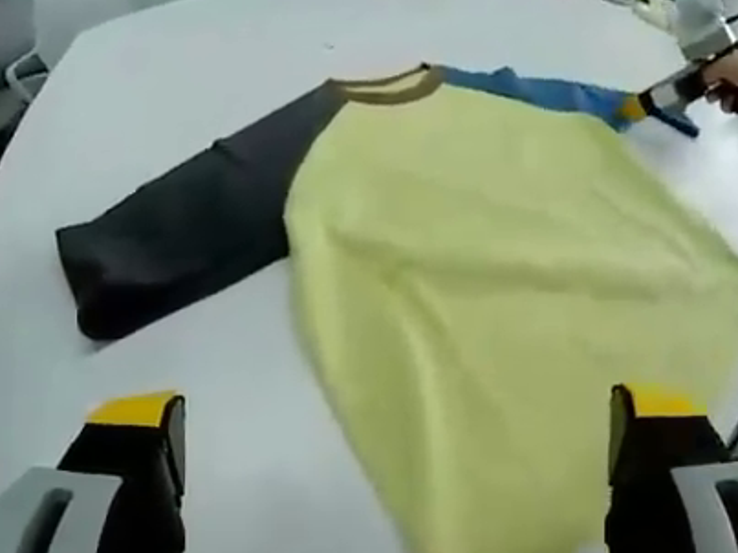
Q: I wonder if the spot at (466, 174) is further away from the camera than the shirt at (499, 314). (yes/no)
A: yes
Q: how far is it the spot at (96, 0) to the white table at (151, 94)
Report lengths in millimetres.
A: 2280 mm
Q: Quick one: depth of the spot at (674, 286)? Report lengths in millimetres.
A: 228 mm
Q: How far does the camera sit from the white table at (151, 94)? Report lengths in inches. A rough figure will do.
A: 15 in
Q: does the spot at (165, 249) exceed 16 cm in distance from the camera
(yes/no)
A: yes
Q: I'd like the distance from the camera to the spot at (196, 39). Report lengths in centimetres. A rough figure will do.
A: 49 cm
